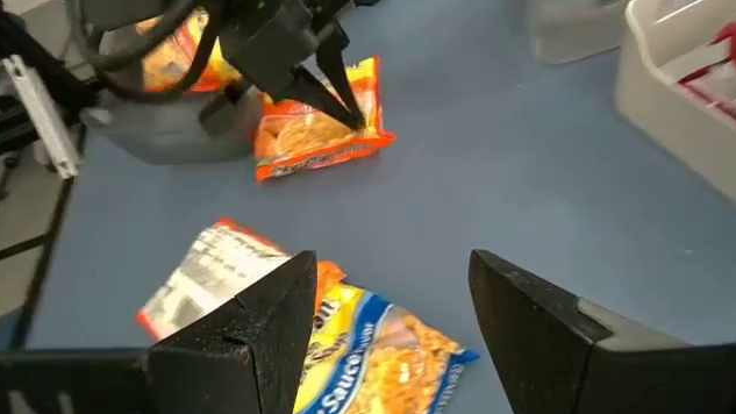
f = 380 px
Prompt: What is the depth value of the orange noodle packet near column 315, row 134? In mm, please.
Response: 338 millimeters.

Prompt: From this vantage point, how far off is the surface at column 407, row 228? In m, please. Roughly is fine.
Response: 0.30 meters.

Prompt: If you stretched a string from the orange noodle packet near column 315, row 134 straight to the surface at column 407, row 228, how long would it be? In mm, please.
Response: 118 millimeters.

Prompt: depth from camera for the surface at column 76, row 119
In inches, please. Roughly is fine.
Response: 20 inches.

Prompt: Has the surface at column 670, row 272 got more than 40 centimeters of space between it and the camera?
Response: Nope.

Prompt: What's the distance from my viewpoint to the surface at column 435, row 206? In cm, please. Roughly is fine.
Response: 30 centimeters.

